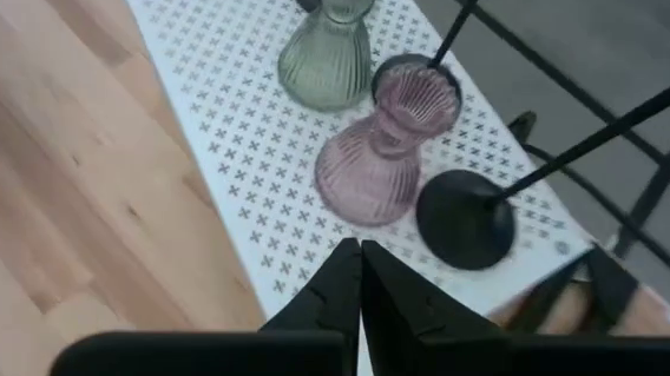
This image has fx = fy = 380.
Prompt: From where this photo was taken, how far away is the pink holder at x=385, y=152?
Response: Approximately 218 millimetres

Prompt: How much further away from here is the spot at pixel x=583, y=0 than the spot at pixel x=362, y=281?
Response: Approximately 1928 millimetres

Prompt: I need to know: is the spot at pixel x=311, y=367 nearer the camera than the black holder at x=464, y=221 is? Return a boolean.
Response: True

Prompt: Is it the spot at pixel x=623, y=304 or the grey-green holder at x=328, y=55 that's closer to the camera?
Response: The grey-green holder at x=328, y=55

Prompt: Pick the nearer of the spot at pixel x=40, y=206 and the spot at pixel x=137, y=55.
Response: The spot at pixel x=40, y=206

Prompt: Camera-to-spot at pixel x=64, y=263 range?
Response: Approximately 321 millimetres

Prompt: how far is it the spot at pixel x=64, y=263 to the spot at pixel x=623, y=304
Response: Approximately 534 millimetres

